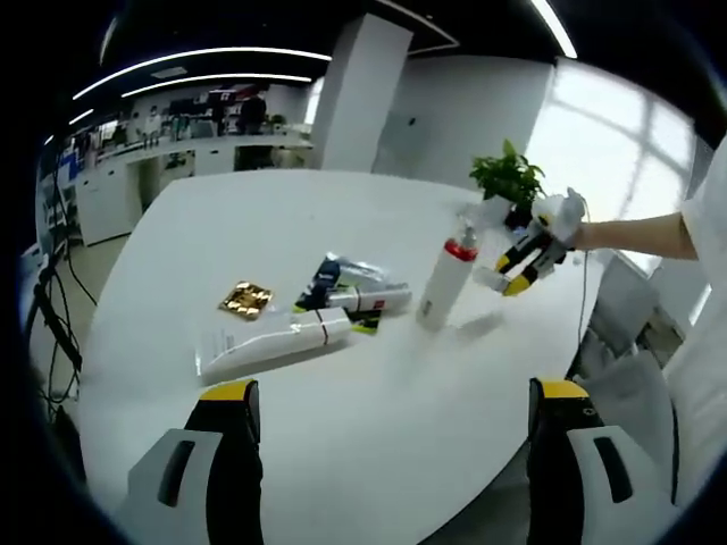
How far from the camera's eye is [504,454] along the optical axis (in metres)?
0.192

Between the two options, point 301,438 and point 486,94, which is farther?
point 486,94

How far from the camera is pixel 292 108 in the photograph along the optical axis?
4225mm

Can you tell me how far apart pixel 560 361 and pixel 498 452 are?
244 millimetres

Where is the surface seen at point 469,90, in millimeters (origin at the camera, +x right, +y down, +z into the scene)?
(980, -2224, 2038)

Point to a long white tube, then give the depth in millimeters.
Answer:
(270, 343), 229 millimeters

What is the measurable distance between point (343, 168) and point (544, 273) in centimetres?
281.5

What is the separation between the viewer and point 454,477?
16.9 centimetres

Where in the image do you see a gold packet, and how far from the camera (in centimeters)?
(245, 299), 29.3 centimeters

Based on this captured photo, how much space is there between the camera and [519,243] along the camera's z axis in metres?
0.363

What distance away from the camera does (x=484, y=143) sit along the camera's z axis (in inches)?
84.78

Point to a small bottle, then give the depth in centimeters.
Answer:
[373,299], 32.4 centimeters

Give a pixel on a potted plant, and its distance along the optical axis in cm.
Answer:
(506, 177), 90.2 cm

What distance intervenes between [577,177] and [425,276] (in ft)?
7.094

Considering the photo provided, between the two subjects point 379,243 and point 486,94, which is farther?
point 486,94

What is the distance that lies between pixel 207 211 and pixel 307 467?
0.605 m

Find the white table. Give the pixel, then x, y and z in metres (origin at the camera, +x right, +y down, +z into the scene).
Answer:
(375, 387), at (-0.012, 0.117, 0.244)

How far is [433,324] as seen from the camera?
33.4 cm

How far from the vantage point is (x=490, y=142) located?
2101 mm

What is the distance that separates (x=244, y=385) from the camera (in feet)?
0.300

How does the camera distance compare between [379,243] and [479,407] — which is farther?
[379,243]

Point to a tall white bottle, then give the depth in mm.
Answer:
(441, 281), 301 mm

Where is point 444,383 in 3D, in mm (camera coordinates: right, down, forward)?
(71, 125, 268)
